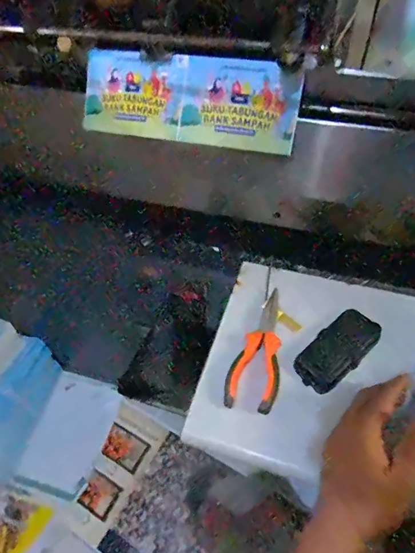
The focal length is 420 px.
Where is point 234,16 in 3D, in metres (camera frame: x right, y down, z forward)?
(0.033, -0.321, 0.518)

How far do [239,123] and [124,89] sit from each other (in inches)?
6.86

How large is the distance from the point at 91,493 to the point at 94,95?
90.8 centimetres

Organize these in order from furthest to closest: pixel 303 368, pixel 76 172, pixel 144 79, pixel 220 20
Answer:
pixel 76 172 → pixel 144 79 → pixel 220 20 → pixel 303 368

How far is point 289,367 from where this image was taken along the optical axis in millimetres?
475

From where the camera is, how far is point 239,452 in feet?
1.442

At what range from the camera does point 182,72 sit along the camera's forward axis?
561mm

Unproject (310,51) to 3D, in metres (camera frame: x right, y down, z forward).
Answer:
(0.127, -0.277, 0.515)

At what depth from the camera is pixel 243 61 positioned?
541 mm

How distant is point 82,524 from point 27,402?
1.116 feet

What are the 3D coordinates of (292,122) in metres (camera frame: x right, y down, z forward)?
(0.109, -0.198, 0.540)

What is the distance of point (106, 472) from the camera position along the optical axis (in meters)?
1.055

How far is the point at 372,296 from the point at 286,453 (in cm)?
24.9

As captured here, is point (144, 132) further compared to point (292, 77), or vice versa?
point (144, 132)

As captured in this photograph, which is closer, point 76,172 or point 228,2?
point 228,2

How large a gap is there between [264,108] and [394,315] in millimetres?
326

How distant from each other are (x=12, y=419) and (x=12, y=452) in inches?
3.26

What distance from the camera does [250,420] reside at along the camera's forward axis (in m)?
0.453

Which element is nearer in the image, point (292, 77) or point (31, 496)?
point (292, 77)

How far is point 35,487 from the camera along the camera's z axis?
3.459ft

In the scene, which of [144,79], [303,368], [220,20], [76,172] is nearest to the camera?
[303,368]

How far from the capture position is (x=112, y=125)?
0.609m

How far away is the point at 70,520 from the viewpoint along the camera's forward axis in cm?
99.7
